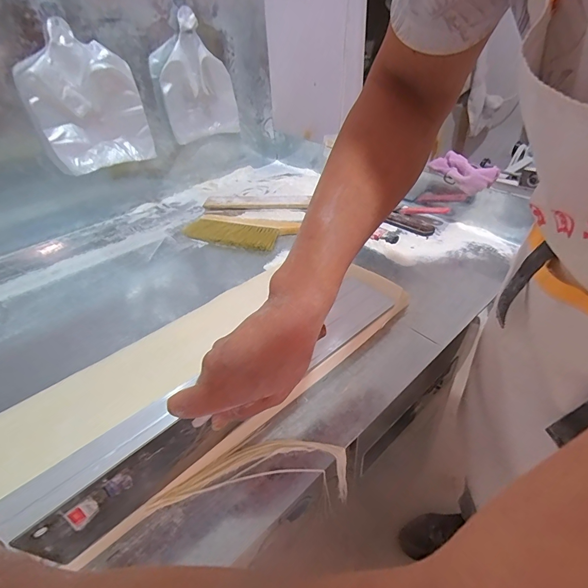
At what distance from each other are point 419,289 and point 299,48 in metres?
0.946

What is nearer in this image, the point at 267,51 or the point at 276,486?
the point at 276,486

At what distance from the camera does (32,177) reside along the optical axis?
2.741ft

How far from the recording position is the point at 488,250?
2.235 ft

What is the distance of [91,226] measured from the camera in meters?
0.882

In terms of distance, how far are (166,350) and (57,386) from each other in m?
0.135

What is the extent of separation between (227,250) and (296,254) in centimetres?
46.3

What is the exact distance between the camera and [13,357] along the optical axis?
538mm

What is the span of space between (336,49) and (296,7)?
219 millimetres

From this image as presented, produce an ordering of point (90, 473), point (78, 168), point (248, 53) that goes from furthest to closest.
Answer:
1. point (248, 53)
2. point (78, 168)
3. point (90, 473)

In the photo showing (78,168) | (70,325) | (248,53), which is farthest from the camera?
(248,53)

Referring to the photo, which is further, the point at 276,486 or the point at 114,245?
the point at 114,245

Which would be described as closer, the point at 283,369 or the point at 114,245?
the point at 283,369

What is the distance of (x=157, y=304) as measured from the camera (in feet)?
2.044

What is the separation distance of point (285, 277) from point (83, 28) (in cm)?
76.2

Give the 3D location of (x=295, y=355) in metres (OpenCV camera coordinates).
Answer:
(0.002, 0.052, 0.298)

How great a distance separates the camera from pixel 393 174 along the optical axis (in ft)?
1.072

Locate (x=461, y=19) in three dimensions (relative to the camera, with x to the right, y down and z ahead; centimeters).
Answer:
(12.3, -20.2, 25.2)

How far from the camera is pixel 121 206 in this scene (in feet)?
3.173

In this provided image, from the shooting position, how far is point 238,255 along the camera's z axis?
736 millimetres

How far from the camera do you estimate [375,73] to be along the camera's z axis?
333 millimetres

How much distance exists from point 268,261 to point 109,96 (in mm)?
496

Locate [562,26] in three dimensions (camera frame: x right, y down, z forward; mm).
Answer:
(155, -155, 197)
